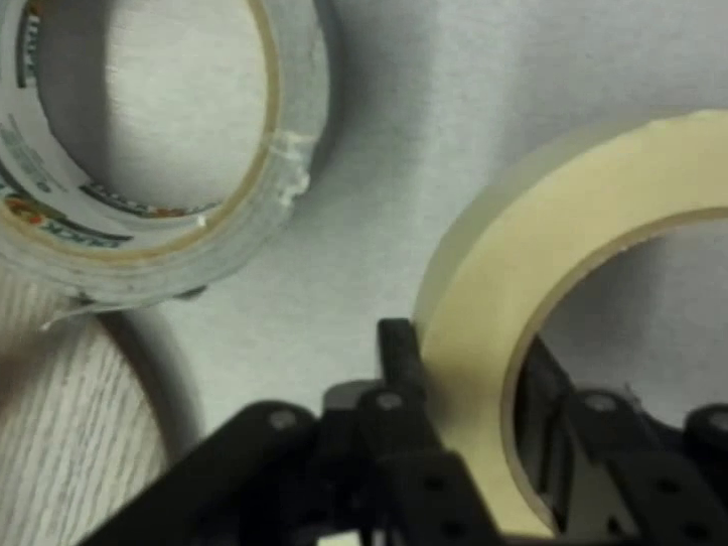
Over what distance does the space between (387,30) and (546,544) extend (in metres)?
0.142

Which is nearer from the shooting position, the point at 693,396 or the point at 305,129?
the point at 305,129

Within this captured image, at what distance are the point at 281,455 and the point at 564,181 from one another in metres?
0.071

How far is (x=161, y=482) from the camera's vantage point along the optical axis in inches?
4.08

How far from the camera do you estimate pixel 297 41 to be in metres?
0.152

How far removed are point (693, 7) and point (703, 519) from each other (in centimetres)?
14.4

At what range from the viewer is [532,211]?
0.454ft

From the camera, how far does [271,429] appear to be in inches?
4.56

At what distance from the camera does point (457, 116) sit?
203mm

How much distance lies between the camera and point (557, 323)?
0.219 metres

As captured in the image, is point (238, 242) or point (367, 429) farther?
point (238, 242)

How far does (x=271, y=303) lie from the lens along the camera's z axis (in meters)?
0.222

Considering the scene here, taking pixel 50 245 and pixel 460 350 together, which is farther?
pixel 50 245

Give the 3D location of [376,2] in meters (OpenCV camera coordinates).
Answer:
(0.003, -0.071, 0.195)

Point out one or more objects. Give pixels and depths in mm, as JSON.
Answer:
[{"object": "grey Duck Tape roll", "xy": [303, 82], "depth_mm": 155}]

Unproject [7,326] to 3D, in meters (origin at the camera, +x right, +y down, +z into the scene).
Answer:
(-0.107, 0.016, 0.215)

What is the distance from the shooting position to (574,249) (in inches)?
5.51

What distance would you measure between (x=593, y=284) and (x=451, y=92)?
68 millimetres
